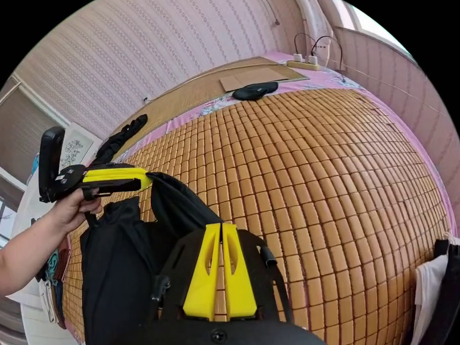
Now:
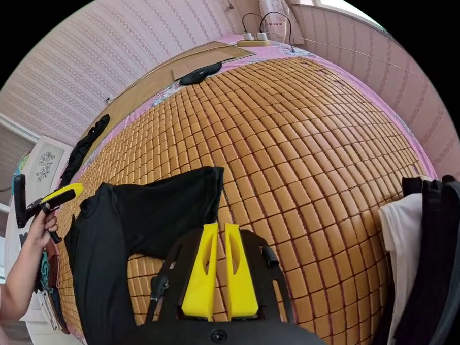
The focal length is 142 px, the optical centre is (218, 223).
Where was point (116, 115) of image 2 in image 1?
[155, 117]
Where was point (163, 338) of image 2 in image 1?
on the gripper
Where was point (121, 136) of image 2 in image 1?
[161, 141]
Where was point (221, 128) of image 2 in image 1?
[291, 161]
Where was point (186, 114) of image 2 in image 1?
[246, 133]
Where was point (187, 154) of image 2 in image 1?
[251, 182]
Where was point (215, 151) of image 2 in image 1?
[286, 186]
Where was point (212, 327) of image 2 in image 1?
on the gripper
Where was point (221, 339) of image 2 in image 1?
on the gripper
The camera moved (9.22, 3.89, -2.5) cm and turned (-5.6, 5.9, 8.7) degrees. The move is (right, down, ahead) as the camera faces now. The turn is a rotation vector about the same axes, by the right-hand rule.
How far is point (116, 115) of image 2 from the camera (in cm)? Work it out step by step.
In image 1: (155, 117)
Lens distortion: too large to triangulate
Depth ≈ 61.3 cm
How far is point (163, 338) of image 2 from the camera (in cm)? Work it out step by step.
In image 1: it moves with the camera, so can't triangulate
Depth ≈ 4.1 cm
